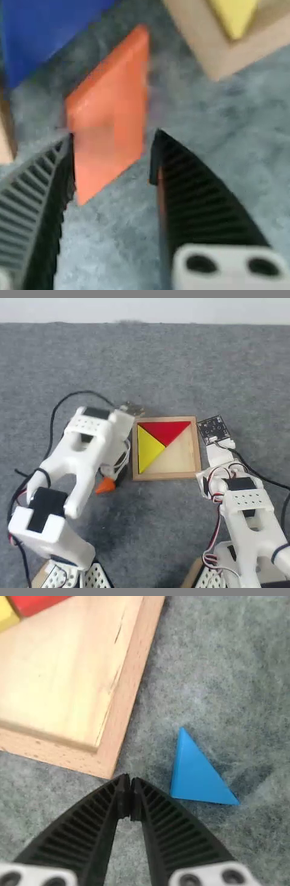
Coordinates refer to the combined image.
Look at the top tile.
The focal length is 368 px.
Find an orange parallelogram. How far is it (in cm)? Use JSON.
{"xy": [110, 101], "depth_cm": 11.6}
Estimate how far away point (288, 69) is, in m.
0.126
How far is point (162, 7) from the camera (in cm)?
10.9
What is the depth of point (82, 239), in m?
0.169
